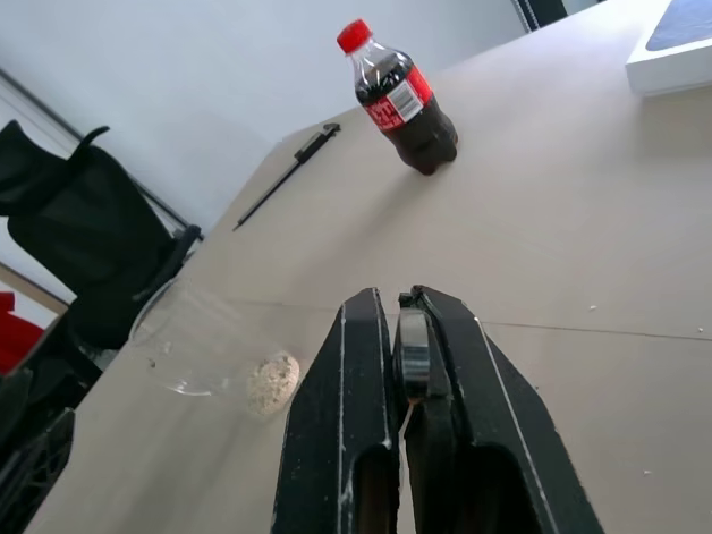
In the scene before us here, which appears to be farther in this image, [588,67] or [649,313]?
[588,67]

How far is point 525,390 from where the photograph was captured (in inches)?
2.57

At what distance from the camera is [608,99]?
340mm

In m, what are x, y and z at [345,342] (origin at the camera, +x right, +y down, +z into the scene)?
(-0.002, 0.012, 0.072)

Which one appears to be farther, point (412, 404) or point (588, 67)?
point (588, 67)

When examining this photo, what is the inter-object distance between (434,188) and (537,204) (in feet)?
0.38

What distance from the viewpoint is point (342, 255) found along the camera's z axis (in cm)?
44.4

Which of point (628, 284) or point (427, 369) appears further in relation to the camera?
point (628, 284)

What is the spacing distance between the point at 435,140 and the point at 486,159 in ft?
0.16

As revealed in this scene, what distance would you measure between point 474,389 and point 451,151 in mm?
381

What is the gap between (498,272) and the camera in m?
0.30

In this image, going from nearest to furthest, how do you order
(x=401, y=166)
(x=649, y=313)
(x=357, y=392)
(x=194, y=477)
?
(x=357, y=392) → (x=649, y=313) → (x=194, y=477) → (x=401, y=166)

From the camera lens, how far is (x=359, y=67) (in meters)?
0.39

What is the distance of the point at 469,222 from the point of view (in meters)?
0.35

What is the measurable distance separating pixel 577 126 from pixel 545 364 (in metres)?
0.20

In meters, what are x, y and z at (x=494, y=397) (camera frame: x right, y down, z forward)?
(0.019, 0.018, 0.063)

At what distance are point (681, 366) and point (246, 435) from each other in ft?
0.99

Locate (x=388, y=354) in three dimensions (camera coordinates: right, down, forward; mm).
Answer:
(5, 14, 72)

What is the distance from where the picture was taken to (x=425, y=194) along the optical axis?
0.42 m

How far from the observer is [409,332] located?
6.9 cm

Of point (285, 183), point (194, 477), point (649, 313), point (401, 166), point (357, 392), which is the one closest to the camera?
point (357, 392)

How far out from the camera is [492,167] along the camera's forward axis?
381 mm
